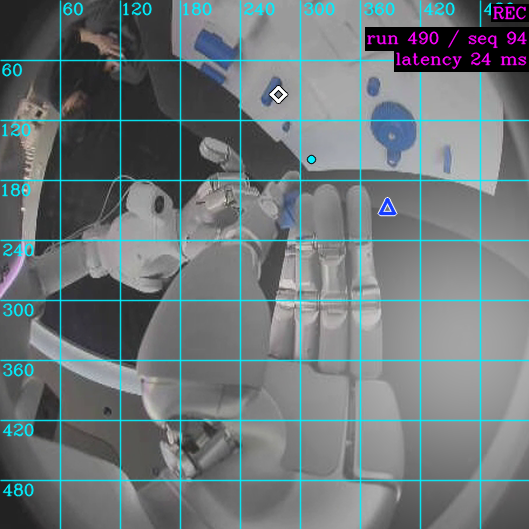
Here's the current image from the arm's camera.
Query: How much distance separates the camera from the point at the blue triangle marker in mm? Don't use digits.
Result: two hundred ninety-two millimetres
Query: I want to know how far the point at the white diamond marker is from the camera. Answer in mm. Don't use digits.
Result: one hundred eighty-nine millimetres
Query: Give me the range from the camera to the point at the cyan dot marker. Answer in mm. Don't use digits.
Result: three hundred twenty-five millimetres
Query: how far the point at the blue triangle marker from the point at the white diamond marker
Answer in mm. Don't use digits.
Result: three hundred millimetres
